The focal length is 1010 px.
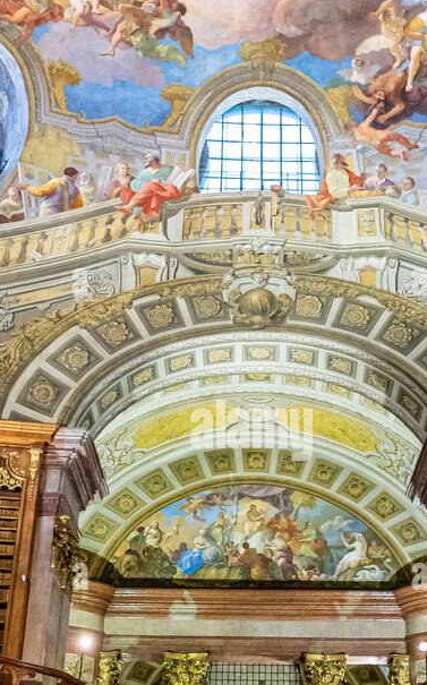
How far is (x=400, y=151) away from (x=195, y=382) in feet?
19.7

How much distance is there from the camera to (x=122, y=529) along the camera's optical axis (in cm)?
2280

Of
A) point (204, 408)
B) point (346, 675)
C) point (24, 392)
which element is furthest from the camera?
point (346, 675)

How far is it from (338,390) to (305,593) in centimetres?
533

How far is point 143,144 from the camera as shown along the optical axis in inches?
733

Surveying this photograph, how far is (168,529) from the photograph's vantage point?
24009mm

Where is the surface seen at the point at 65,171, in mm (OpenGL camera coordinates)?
(-2556, 2905, -18204)

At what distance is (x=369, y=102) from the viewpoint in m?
18.5

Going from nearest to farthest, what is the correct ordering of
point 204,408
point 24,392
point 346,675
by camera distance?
point 24,392, point 204,408, point 346,675

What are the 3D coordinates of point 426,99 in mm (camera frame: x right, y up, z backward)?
(3702, 4165, -18148)

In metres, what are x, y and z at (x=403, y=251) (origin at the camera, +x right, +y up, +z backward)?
(3.31, 1.55, -17.86)

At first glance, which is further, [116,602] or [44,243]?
[116,602]

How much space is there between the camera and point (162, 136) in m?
18.7

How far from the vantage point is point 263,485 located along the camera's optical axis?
77.4 ft

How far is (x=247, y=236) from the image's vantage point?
1820 centimetres

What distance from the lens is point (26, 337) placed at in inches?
686

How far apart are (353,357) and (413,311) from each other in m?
1.56

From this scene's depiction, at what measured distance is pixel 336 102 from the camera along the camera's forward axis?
737 inches

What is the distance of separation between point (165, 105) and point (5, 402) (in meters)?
6.09

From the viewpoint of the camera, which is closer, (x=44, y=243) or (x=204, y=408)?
(x=44, y=243)

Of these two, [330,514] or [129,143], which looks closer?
[129,143]

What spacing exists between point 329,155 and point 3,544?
351 inches

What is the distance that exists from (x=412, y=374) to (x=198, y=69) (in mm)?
6638
